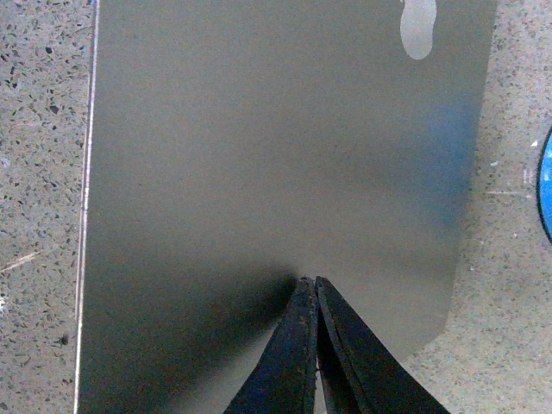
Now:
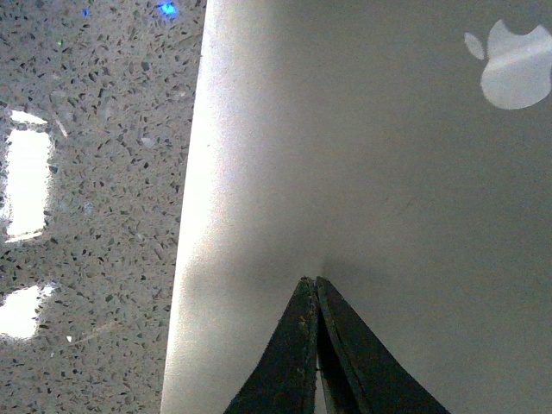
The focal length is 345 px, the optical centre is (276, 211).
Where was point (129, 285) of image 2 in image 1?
[45, 222]
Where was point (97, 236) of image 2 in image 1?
[16, 184]
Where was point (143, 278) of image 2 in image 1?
[57, 216]
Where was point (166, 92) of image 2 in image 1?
[67, 71]
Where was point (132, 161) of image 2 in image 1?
[42, 124]
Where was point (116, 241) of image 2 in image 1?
[33, 188]
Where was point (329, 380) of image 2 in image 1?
on the gripper
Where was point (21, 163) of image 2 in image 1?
out of view
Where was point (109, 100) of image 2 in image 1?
[19, 76]
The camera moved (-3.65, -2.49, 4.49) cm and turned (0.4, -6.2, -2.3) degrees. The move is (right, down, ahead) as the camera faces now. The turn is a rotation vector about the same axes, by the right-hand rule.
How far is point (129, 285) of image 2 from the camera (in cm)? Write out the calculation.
Match in image 1: (45, 222)
Lens distortion: small
With the camera's turn undone = (45, 222) rotated by (-0.4, 6.2, 2.3) degrees = (95, 216)
Parallax in y = 216 - 285 = -69 px
Pixels from centre = 216 - 211 = 5 px
Depth = (focal length * move down - pixels from centre * move ahead) / parallax = (345 * (-2.49) - 5 * 4.49) / (-69) = (-859.05 - 22.45) / (-69) = -881.5 / (-69) = 12.8 cm
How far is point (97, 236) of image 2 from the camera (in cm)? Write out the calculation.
Match in image 1: (16, 184)
Lens distortion: small
With the camera's turn undone = (16, 184) rotated by (-0.4, 6.2, 2.3) degrees = (72, 179)
Parallax in y = 179 - 236 = -57 px
Pixels from centre = 179 - 211 = -32 px
Depth = (focal length * move down - pixels from centre * move ahead) / parallax = (345 * (-2.49) - (-32) * 4.49) / (-57) = (-859.05 - (-143.68)) / (-57) = -715.37 / (-57) = 12.6 cm
